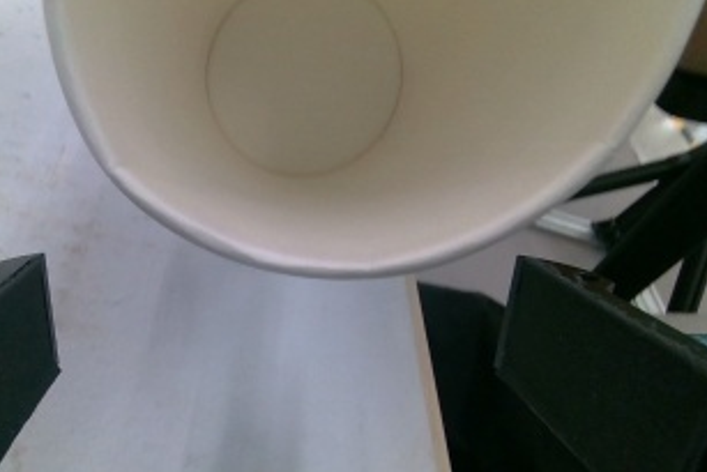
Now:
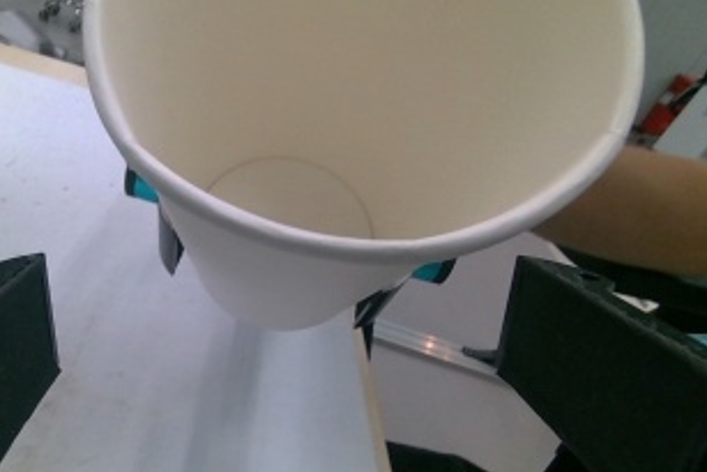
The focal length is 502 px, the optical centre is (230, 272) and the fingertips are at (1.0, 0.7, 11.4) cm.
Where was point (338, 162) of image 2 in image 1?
out of view
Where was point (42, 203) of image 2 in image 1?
[43, 36]
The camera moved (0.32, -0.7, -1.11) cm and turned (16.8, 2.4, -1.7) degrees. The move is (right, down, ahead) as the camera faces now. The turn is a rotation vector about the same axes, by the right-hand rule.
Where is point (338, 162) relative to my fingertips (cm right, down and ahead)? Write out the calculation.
Same point in image 1: out of view, so can't triangulate
Depth ≈ 13.4 cm
Right of the camera = (x - centre x) × depth / focal length = (338 - 230) × 13.4 / 502 = 2.9 cm
Down from the camera = (y - centre y) × depth / focal length = (162 - 272) × 13.4 / 502 = -2.9 cm
Offset = (right, down, depth) - fingertips = (2.9, -2.9, 13.4) - (1.0, 0.7, 11.4) = (1.9, -3.6, 2.0) cm
Between the fingers? no
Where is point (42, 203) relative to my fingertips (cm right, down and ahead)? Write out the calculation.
Same point in image 1: (43, 36)
Lens distortion: small, but the shift is too small to rely on once the turn is undone
Depth ≈ 31.3 cm
Right of the camera = (x - centre x) × depth / focal length = (42 - 230) × 31.3 / 502 = -11.7 cm
Down from the camera = (y - centre y) × depth / focal length = (203 - 272) × 31.3 / 502 = -4.3 cm
Offset = (right, down, depth) - fingertips = (-11.7, -4.3, 31.3) - (1.0, 0.7, 11.4) = (-12.7, -5.0, 19.9) cm
Between the fingers? no
